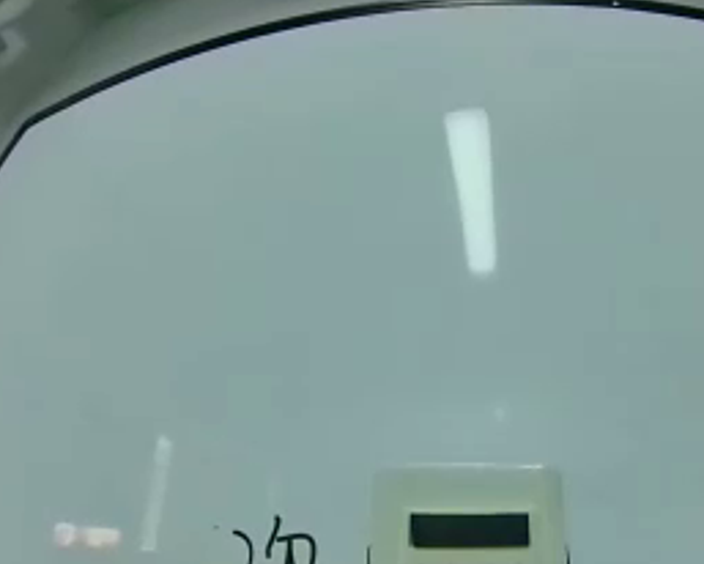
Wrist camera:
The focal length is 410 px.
Length of the straight line joining the spot at (256, 236) and the spot at (176, 357) in millimetres?
=> 68mm or so.
Length of the straight line joining the spot at (253, 466) and the spot at (442, 209) in millimetres?
=> 133mm or so.
Length of the straight line joining the spot at (187, 160) and the spot at (143, 64) in millimetres?
=> 226mm or so.
What is the depth value of the spot at (143, 64) in millimetres?
=> Close to 416mm.
What's the front-to-back distance from the spot at (223, 554) to the spot at (176, 357), relative to the camera in millimetres?
=> Roughly 56mm.
What distance is the spot at (442, 209) from the camera at in millimetres?
=> Somewhere near 186mm.
